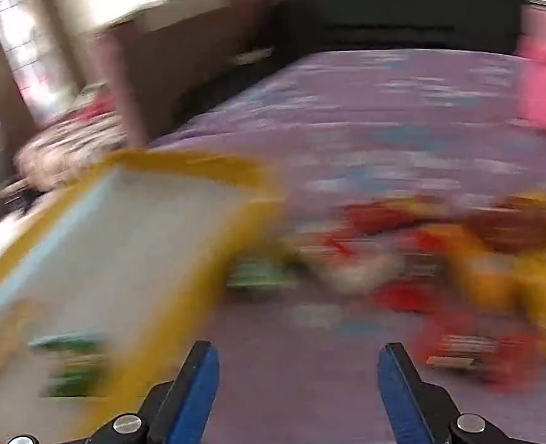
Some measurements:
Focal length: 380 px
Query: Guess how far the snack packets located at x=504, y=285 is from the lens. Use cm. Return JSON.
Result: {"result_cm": 20.0}
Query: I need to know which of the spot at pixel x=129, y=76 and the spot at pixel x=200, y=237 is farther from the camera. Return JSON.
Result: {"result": "spot at pixel x=129, y=76"}
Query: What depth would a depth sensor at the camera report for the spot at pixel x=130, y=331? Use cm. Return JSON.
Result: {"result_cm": 25.5}
